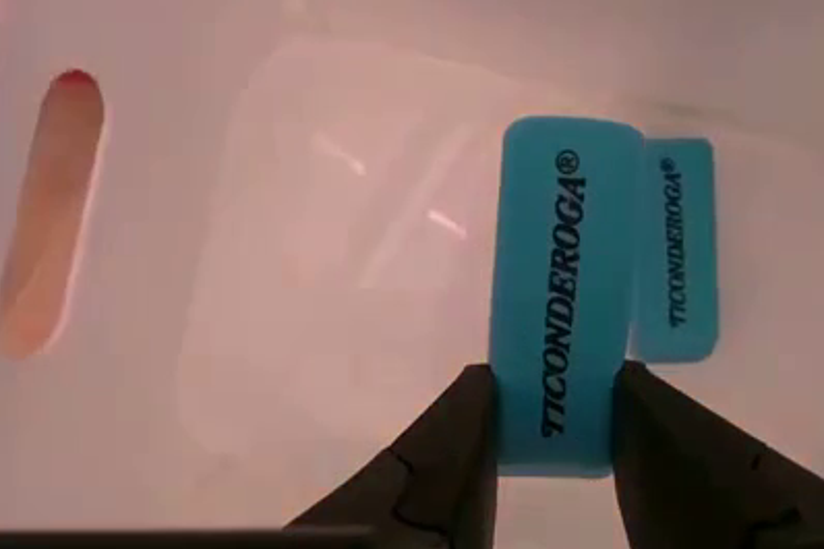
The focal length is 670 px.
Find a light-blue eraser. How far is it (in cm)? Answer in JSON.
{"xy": [560, 301], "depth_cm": 9.9}
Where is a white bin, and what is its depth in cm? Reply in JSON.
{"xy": [321, 34], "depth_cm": 18.4}
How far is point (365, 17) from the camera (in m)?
0.183
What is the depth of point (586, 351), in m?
0.098
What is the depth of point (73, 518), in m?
0.172
